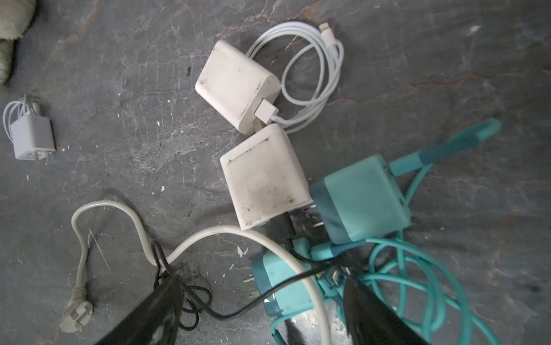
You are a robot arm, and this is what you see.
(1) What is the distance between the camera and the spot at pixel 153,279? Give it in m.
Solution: 0.224
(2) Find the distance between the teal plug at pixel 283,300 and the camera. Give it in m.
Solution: 0.137
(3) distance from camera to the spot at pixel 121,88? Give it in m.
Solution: 0.242
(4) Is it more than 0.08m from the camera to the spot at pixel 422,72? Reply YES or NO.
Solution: YES
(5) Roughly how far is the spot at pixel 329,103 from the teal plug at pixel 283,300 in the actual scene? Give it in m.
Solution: 0.141
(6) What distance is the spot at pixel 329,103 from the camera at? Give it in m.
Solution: 0.150
